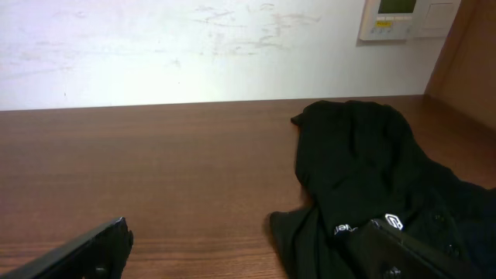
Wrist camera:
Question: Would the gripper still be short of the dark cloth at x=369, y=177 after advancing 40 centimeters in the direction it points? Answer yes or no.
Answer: No.

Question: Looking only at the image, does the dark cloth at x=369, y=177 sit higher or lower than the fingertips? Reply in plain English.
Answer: The dark cloth at x=369, y=177 is higher in the image.

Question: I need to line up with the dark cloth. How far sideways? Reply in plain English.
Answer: 17.2 centimeters to the right, more or less.

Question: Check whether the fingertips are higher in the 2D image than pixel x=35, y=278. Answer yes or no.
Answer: Yes.

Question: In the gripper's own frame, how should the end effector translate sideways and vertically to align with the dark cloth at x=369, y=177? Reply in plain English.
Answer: You'd move 17.2 centimeters to the right and 12.4 centimeters down.

